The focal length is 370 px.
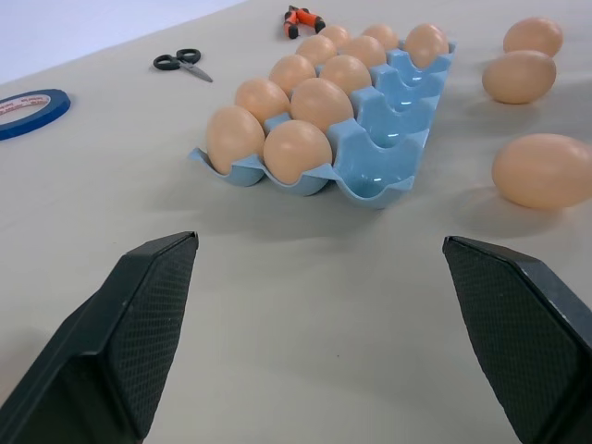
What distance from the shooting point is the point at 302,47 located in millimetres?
319

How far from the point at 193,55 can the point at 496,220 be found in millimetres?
467

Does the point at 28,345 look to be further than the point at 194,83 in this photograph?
No

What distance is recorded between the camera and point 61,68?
0.561 m

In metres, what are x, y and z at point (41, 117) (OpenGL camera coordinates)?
(-0.277, 0.115, -0.391)

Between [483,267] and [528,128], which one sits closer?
[483,267]

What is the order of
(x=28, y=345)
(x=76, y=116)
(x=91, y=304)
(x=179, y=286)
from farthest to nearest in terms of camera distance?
(x=76, y=116), (x=28, y=345), (x=179, y=286), (x=91, y=304)

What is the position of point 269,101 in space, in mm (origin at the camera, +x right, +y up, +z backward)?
(-18, 84, -248)

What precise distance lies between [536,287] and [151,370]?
0.245 ft

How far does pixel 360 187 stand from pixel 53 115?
373mm

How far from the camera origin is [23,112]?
42.3cm

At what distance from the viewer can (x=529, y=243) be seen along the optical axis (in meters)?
0.184

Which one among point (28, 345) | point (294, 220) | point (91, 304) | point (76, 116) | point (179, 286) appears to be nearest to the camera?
point (91, 304)

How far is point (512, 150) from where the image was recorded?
0.191 meters

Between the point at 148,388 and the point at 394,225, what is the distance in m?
0.170

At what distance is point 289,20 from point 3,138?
40.1 cm

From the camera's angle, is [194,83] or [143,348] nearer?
[143,348]

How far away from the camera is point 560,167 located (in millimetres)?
179

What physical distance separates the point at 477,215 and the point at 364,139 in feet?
0.259

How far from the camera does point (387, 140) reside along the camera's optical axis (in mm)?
247

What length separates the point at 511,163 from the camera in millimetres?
191

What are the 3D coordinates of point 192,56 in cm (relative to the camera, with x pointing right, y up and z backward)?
(-14.0, 22.8, -49.3)

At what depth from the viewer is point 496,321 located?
76 mm
